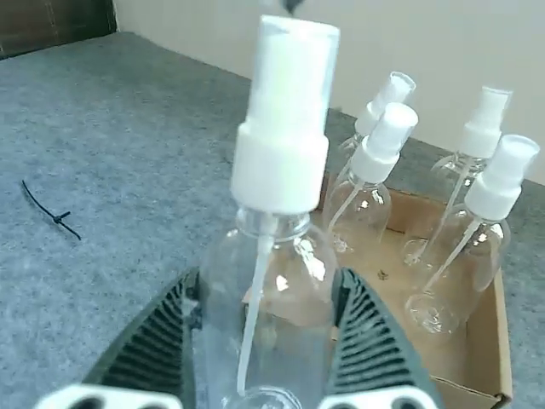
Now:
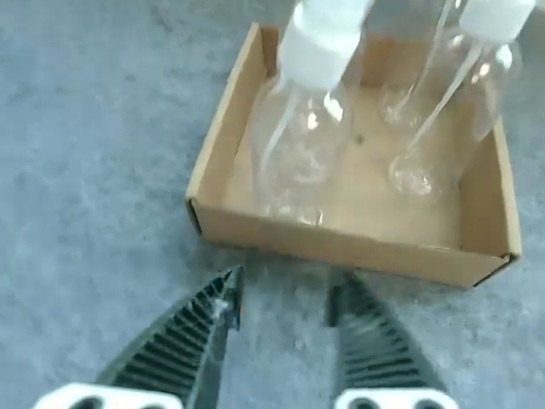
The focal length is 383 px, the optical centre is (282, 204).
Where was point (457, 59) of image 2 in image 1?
[462, 227]
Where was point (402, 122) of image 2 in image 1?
[420, 265]
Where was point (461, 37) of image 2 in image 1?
[464, 212]
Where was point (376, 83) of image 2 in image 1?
[399, 231]
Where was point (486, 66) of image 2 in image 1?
[484, 235]
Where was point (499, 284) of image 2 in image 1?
out of view
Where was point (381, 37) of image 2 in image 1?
[404, 197]
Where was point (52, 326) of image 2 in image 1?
out of view
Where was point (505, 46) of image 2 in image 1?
[496, 224]
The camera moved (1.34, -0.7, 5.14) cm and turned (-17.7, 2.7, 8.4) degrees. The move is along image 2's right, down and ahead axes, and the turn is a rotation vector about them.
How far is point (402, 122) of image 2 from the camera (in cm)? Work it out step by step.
In image 1: (420, 265)
Lens distortion: small
Corrected for the turn = (420, 265) rotated by (17.7, -2.7, -8.4) degrees = (399, 127)
Parallax in y = 127 - 122 = 5 px, too small to triangulate
Depth by eye: about 26.6 cm
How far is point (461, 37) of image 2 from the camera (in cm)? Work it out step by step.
In image 1: (464, 212)
Lens distortion: small
Corrected for the turn = (464, 212) rotated by (17.7, -2.7, -8.4) degrees = (442, 65)
Parallax in y = 65 - 37 = 28 px
Pixels from centre = 65 - 204 = -139 px
Depth = (focal length * move down - pixels from centre * move ahead) / parallax = (383 * (-0.7) - (-139) * 5.14) / 28 = (-268.1 - (-714.46)) / 28 = 446.36 / 28 = 15.9 cm
